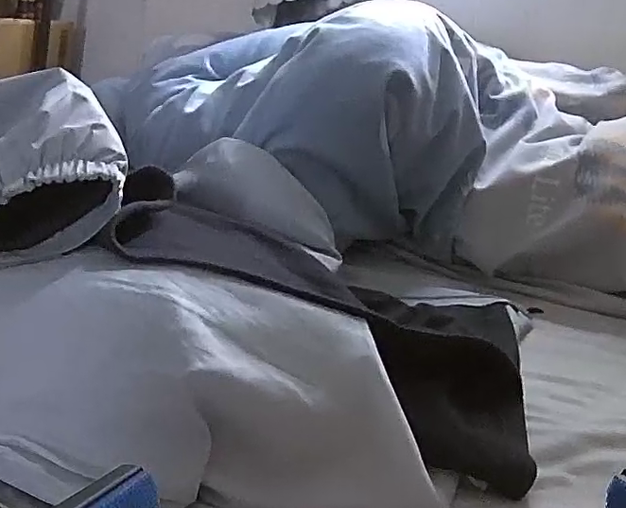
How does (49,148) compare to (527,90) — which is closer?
(49,148)

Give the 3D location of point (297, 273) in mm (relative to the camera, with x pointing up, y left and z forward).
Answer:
(-14, 11, 494)

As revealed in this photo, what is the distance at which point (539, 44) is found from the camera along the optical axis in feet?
3.901

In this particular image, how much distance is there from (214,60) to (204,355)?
77.4 centimetres

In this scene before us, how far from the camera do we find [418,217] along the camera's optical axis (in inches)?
31.62

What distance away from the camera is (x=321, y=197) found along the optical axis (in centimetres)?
73.9

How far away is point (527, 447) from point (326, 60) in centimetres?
43.1

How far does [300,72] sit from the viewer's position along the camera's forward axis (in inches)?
27.85

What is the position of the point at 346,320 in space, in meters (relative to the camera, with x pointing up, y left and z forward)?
(-0.040, -0.020, 0.424)

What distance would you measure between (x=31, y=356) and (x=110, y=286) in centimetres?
6.2

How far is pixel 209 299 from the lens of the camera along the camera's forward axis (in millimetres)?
405

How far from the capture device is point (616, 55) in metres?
1.153

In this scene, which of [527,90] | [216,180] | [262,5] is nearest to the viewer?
[216,180]

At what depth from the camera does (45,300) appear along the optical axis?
400 millimetres

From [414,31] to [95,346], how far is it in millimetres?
519

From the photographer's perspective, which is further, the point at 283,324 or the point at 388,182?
the point at 388,182

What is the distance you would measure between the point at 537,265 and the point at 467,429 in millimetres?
381

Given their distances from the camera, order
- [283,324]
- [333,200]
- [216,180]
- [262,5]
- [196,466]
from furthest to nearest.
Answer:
[262,5]
[333,200]
[216,180]
[283,324]
[196,466]

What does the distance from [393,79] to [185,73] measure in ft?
1.537

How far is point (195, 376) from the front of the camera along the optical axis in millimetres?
369

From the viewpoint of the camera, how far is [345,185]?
0.743 metres

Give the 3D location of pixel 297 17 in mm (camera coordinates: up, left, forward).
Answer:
(417, 34, 1202)

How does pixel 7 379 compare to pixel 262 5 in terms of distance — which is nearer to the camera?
pixel 7 379
